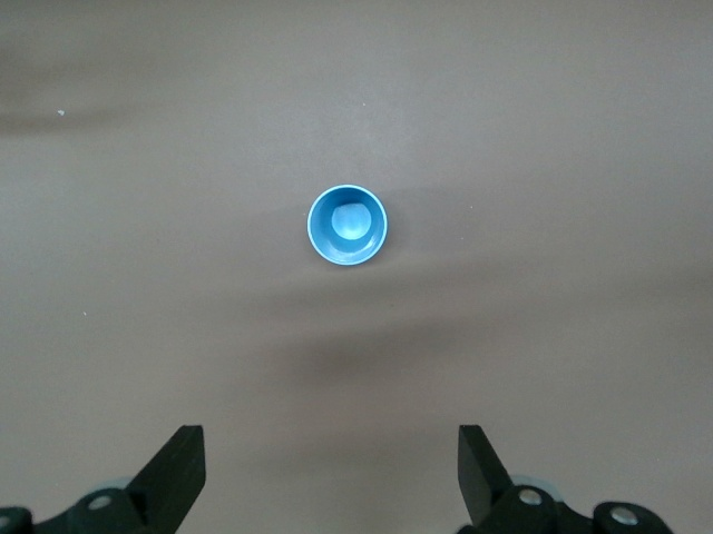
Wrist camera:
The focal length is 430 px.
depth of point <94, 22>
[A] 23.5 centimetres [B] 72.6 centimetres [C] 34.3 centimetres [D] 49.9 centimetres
D
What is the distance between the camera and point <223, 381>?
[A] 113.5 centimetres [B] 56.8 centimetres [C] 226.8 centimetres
B
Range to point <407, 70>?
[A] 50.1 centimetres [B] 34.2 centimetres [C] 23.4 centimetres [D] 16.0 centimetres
A
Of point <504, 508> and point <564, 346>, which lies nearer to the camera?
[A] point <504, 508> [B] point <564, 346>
A
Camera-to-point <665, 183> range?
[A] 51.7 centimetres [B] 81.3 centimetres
A
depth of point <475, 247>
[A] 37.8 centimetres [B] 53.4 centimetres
B
